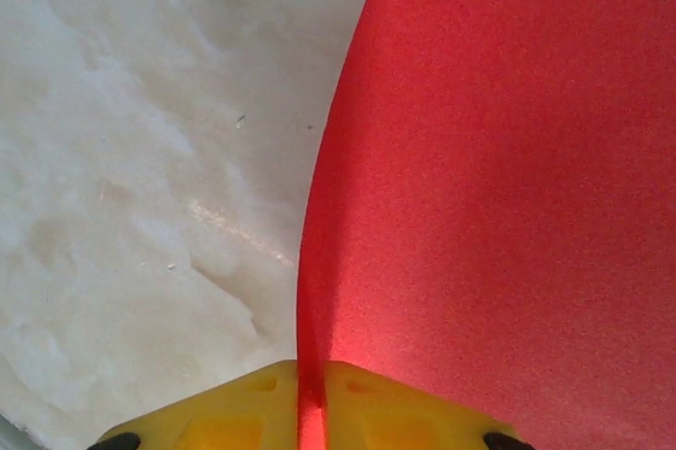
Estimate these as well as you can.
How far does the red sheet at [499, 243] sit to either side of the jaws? Right 1.5in
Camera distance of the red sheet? 3.7in
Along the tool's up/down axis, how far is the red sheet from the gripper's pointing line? Up 1.0in
